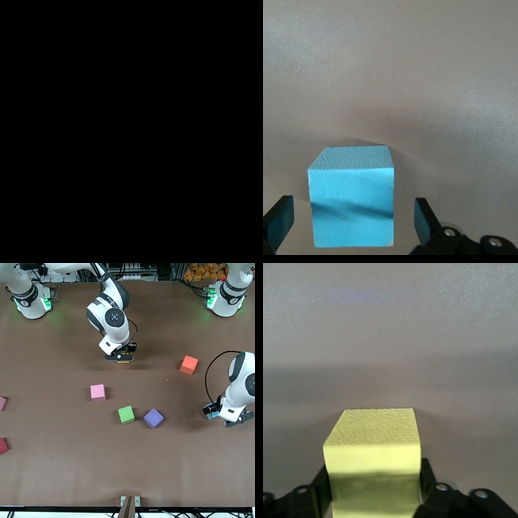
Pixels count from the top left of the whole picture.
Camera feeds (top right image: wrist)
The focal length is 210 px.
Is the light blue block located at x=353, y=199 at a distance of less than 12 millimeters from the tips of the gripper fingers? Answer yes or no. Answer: no
